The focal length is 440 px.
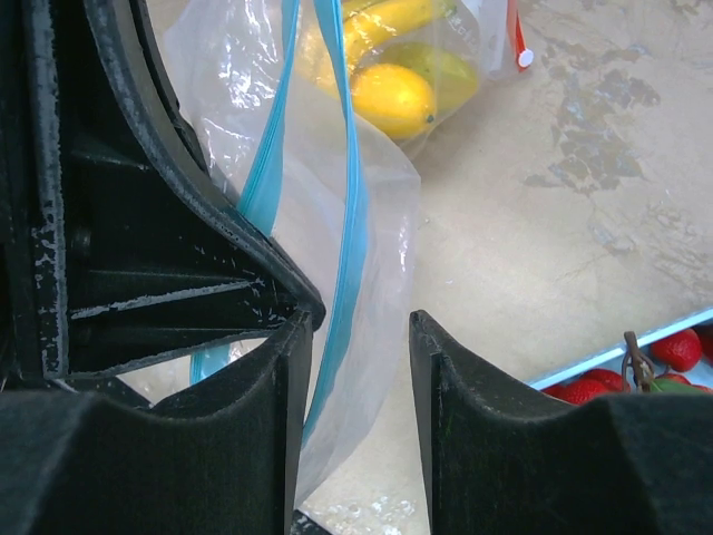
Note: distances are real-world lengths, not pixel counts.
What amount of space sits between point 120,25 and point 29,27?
0.013 metres

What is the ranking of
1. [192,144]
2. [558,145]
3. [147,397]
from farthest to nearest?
[558,145]
[147,397]
[192,144]

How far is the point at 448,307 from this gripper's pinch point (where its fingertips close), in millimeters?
264

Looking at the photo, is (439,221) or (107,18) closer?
(107,18)

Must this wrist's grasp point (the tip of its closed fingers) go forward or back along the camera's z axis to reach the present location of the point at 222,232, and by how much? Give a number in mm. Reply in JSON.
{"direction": "back", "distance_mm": 38}

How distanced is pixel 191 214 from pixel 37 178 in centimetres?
3.4

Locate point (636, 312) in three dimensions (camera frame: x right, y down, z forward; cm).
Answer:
(25.1, 3.6, 39.9)

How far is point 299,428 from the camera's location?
4.40 inches

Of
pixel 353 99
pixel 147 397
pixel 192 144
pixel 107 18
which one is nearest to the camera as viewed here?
pixel 107 18

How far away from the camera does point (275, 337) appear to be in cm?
11.6

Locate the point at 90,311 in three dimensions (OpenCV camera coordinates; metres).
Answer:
(-0.068, 0.010, 0.108)

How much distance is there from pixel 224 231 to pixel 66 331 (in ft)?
0.143

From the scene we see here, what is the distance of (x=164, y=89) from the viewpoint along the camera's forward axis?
10.2 cm

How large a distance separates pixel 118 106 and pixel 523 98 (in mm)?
440

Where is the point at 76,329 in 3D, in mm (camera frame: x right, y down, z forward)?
(-73, 14, 110)

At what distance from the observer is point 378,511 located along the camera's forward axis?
368mm

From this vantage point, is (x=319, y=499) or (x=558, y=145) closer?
(x=319, y=499)

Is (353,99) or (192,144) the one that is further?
(353,99)

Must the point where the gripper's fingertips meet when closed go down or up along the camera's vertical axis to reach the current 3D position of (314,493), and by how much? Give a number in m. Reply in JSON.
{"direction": "down", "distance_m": 0.172}

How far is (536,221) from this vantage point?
41.7cm

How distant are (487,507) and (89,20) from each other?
0.098 m

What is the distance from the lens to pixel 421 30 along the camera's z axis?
0.361m

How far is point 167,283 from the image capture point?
11.9 centimetres

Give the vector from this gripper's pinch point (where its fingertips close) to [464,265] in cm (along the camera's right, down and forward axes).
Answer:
(9.4, -2.3, 25.9)

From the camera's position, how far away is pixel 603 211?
41.8 centimetres

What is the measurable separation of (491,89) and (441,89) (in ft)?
0.336

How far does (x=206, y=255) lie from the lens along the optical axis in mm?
121
